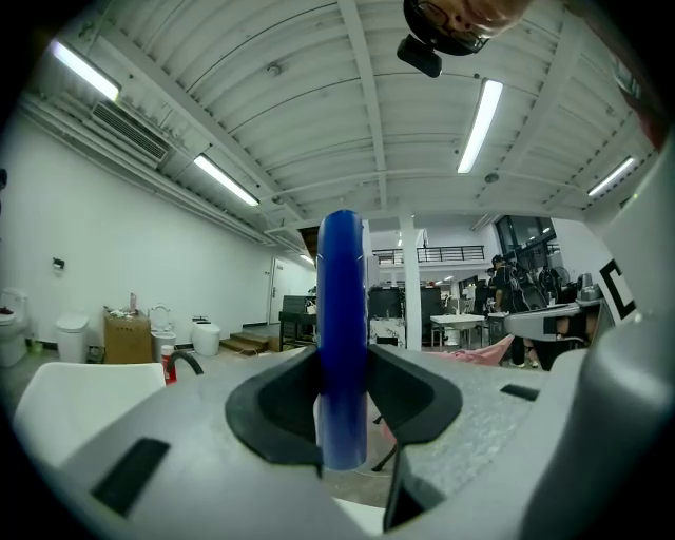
the surface at (275, 212) depth value: 10.5 ft.
the surface at (257, 159) depth value: 6.0 ft.
the surface at (251, 290) depth value: 12.6 ft.
the surface at (200, 213) depth value: 7.8 ft.
